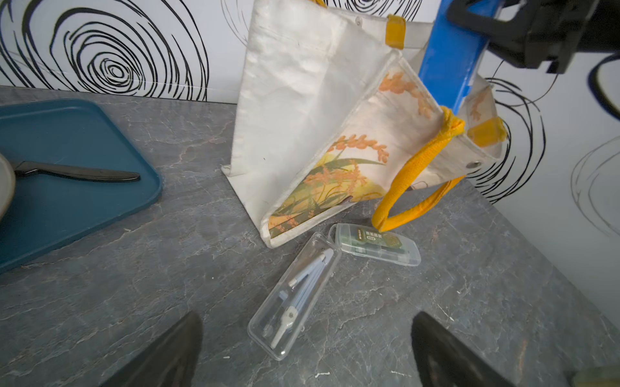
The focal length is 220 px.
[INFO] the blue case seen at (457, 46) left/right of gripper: right
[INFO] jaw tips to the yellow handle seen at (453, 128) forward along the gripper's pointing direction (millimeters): 119
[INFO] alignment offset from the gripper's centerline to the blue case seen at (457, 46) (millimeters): 146 to the right, 115 up
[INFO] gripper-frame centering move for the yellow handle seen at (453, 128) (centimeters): 11.9 to the right, 5.4 up
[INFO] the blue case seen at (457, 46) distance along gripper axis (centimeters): 18.7
